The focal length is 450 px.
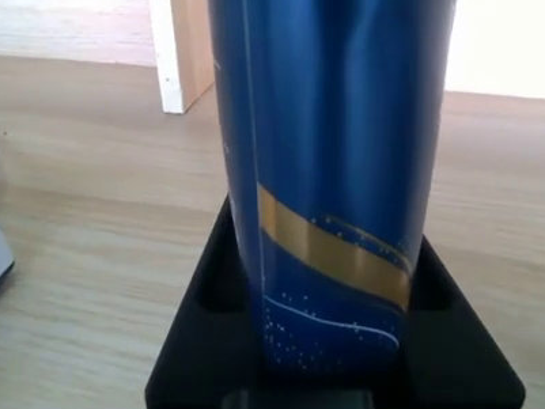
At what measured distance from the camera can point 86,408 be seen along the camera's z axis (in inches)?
6.50

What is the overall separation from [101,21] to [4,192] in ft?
0.765

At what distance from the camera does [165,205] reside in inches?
10.27

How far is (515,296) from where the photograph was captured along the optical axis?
20.4 cm

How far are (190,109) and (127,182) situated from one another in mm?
105

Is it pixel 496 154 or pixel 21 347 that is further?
pixel 496 154

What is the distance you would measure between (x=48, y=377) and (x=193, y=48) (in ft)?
0.873

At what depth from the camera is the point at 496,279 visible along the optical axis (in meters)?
0.212

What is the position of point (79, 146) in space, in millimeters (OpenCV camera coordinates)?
(-136, -41, 314)

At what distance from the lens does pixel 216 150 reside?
1.021 feet

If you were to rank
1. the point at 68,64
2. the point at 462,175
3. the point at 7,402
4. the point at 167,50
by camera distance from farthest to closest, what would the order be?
the point at 68,64 → the point at 167,50 → the point at 462,175 → the point at 7,402

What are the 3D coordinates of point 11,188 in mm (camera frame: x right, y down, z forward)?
(-160, -10, 274)

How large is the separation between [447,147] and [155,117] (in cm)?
21.9

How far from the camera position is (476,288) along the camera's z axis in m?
0.208

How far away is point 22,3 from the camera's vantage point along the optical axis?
44.3cm

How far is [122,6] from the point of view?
0.413 metres

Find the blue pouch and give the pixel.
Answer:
(335,141)
